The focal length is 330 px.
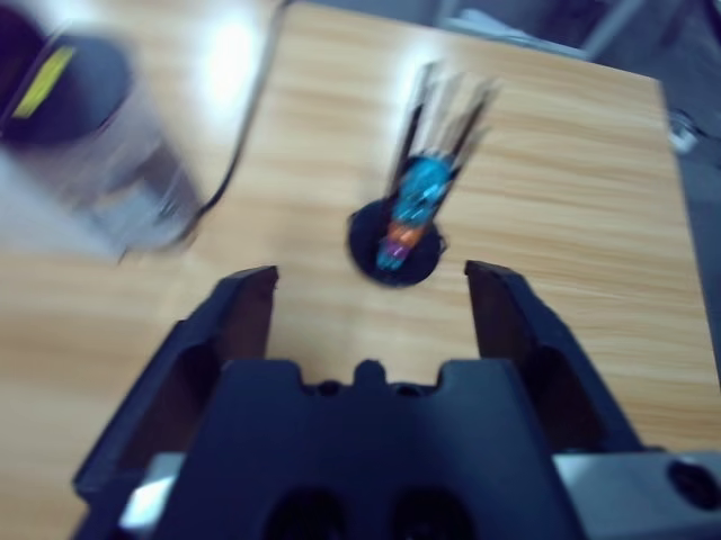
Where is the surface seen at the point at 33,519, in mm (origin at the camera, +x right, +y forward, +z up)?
(-292, 271, -203)

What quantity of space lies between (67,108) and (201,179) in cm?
18.1

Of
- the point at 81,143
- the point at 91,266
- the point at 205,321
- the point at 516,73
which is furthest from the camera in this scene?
the point at 516,73

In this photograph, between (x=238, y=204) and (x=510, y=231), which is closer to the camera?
(x=238, y=204)

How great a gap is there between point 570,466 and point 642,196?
1.780 ft

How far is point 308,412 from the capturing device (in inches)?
2.07

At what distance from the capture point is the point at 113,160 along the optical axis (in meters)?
0.223

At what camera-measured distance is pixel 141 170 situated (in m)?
0.249

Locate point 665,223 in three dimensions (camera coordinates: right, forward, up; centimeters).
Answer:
(39.1, 43.5, 8.2)

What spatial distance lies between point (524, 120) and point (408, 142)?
0.319 meters

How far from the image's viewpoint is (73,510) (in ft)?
0.910

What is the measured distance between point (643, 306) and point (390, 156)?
0.355 m

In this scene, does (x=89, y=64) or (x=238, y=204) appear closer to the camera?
(x=89, y=64)

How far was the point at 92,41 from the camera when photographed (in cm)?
22.1

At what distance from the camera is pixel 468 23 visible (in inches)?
61.58

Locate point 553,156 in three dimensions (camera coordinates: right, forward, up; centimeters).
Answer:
(24.8, 44.9, 17.3)

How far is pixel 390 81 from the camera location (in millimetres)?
458

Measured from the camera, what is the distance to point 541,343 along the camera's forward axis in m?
0.079

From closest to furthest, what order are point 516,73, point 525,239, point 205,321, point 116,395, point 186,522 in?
1. point 186,522
2. point 205,321
3. point 116,395
4. point 525,239
5. point 516,73

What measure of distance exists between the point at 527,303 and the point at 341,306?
277 mm

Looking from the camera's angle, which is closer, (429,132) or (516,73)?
(429,132)

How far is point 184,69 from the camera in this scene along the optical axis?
1.401 feet

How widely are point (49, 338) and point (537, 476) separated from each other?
431mm
